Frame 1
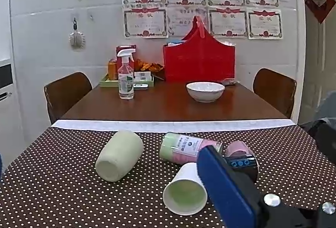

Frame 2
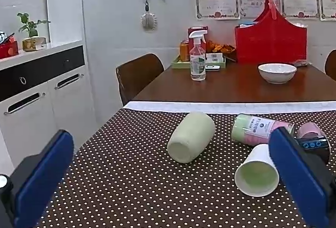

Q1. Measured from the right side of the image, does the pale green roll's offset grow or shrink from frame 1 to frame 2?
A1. shrink

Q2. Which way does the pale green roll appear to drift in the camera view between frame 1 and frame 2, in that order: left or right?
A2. right

